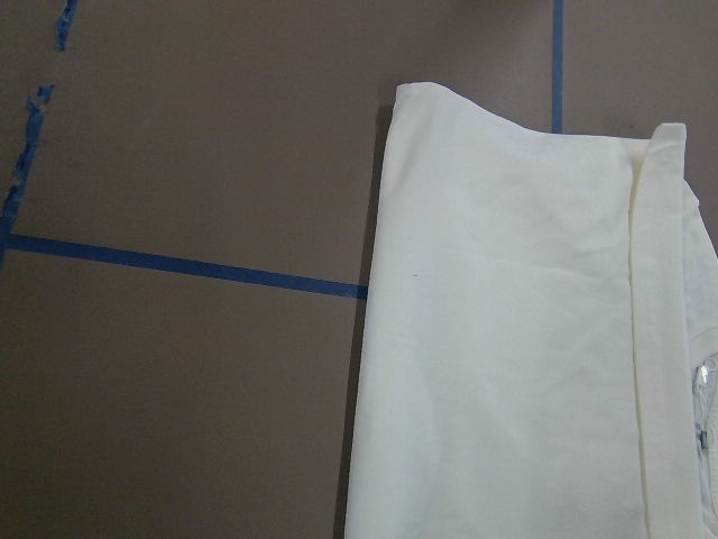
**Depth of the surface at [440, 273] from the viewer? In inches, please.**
Approx. 15.5 in

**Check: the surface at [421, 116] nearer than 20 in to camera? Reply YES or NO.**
YES

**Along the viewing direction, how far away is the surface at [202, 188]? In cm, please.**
Approx. 37.4 cm

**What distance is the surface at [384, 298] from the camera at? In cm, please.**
Approx. 38.0 cm

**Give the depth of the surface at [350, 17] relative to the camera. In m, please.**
Approx. 0.431 m

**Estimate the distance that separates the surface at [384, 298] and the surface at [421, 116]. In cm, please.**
Approx. 15.3 cm

